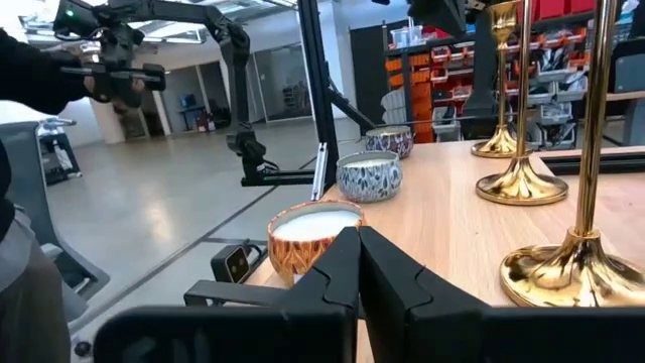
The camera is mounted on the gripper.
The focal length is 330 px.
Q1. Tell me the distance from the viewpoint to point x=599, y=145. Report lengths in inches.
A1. 5.3 in

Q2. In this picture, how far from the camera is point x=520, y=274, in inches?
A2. 6.5 in

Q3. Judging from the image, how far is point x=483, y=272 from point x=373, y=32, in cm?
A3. 528.0 cm

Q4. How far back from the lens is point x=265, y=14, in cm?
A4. 535.1 cm

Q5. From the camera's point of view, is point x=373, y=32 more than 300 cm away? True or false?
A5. True

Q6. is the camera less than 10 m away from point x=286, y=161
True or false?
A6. True

